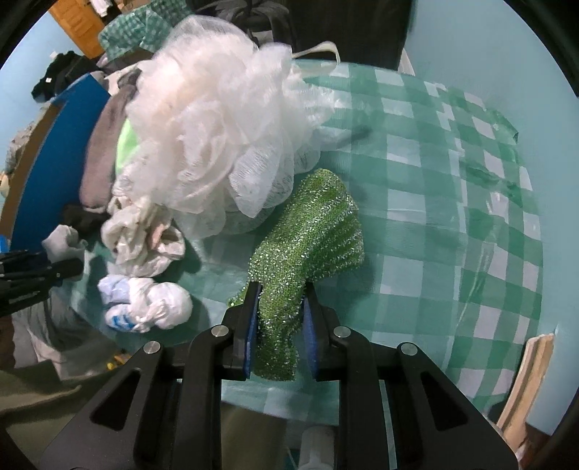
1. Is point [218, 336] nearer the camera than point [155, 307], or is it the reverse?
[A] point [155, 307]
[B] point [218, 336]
B
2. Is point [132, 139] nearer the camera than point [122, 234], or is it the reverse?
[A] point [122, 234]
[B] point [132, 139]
A
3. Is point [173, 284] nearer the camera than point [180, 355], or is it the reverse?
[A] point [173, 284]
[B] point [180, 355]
B
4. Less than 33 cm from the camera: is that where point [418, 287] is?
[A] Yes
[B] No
A
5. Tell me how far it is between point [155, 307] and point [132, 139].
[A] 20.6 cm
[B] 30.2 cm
A
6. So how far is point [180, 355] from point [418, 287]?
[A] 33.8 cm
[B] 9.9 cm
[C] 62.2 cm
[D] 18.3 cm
D
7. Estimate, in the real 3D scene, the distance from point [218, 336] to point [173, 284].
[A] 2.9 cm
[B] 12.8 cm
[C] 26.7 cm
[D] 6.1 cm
B
